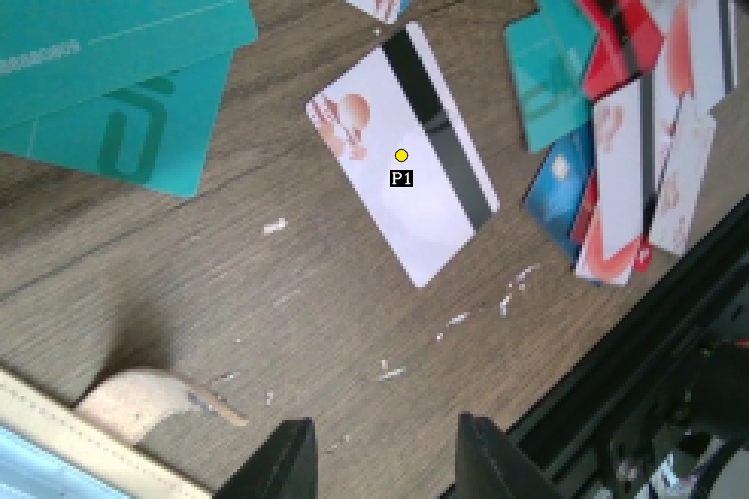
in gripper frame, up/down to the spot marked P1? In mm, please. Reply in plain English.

That's 25 mm up, gripper frame.

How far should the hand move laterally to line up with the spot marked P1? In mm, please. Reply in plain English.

Estimate: 6 mm to the right.

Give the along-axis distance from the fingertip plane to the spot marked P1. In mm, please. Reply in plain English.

Something like 118 mm.

